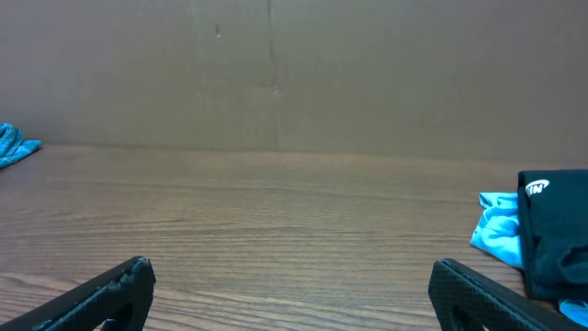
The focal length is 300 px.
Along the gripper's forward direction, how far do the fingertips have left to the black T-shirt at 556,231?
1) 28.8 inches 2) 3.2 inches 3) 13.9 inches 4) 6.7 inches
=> 4
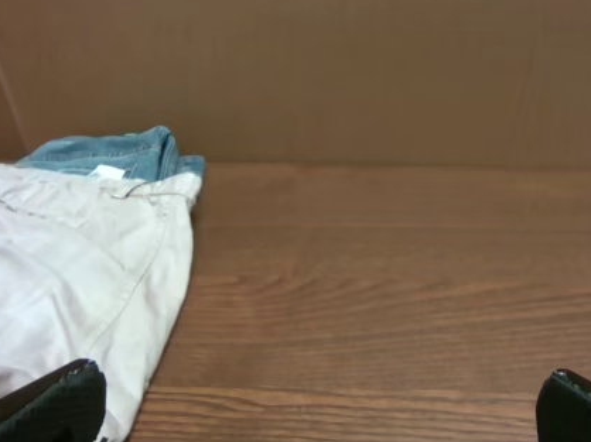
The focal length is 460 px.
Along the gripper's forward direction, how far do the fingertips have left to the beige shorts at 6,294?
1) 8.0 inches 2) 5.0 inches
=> 1
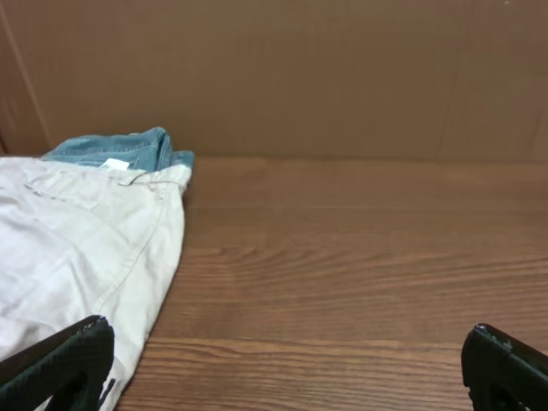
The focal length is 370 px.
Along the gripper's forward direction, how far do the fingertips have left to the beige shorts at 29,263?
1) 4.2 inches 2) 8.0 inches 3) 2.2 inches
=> 2
